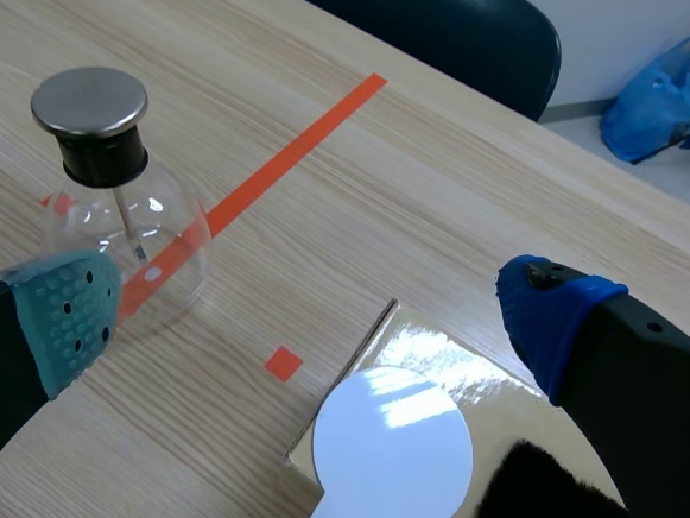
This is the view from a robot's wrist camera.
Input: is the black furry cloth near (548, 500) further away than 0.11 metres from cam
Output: Yes
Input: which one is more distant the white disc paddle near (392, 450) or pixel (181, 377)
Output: Pixel (181, 377) is further away.
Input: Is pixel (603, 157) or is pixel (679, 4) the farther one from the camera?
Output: That would be pixel (603, 157).
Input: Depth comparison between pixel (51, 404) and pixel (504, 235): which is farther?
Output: Pixel (504, 235) is further away.
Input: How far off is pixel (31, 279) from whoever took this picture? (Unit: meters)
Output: Depth: 0.082 metres.
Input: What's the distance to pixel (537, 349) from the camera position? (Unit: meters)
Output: It's roughly 0.098 metres from the lens.
